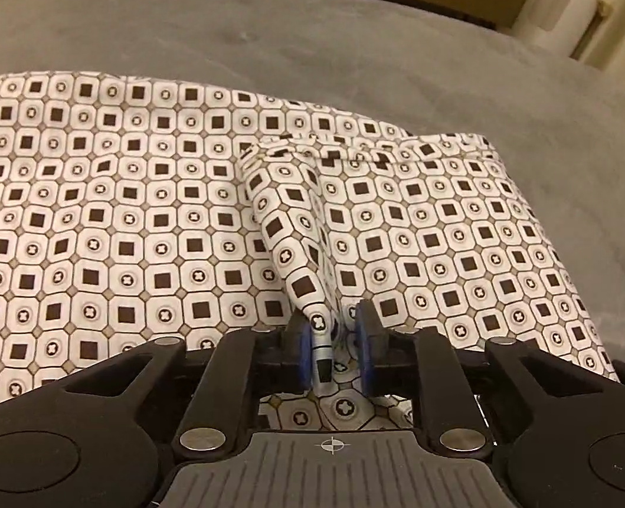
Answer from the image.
The patterned cloth at <93, 206> is at a depth of 169 millimeters.
The z-distance from the camera to pixel <453, 275> is 191 millimeters.
Between pixel <435, 227> and pixel <16, 239>, the one closer to the camera is pixel <16, 239>.
In camera coordinates, pixel <481, 497> has a depth of 51 millimeters.
